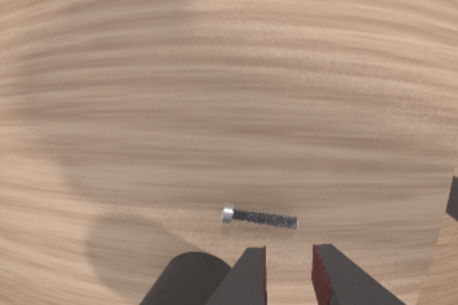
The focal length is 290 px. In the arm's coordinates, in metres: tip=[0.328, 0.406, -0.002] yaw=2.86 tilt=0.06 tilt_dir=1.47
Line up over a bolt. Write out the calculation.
Bolt: at (258, 217)
Going straight down, the gripper lands at: (279, 206)
Offset right in the picture ≈ -0.013 m
Offset up in the picture ≈ -0.003 m
Picture right, in the arm's axes = (cos(yaw), sin(yaw)) = (cos(2.86), sin(2.86)) = (-0.961, 0.278)
Picture up, in the arm's axes = (-sin(yaw), cos(yaw)) = (-0.278, -0.961)
Move = offset right × picture right + offset up × picture up = -0.013 × (-0.961, 0.278) + (-0.003) × (-0.278, -0.961) = (0.013, -0.001) m
New position = tip + move = (0.328, 0.406) + (0.013, -0.001) = (0.341, 0.405) m
Length of the move = √(0.013² + (-0.001)²) = 0.013 m
Already lined up (within 0.02 m)? 0.013 < 0.02, so yes
